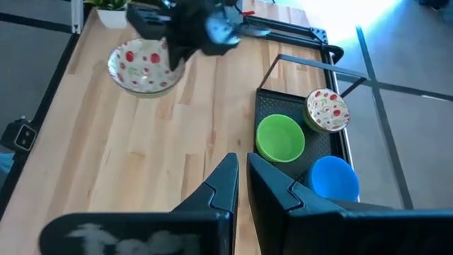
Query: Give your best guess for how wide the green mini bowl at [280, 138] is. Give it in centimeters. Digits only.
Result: 11.5
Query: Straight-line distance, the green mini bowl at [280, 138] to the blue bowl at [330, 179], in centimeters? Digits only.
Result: 15.7
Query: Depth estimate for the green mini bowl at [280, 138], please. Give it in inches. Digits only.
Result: 23.4
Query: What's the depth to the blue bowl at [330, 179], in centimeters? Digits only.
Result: 56.6
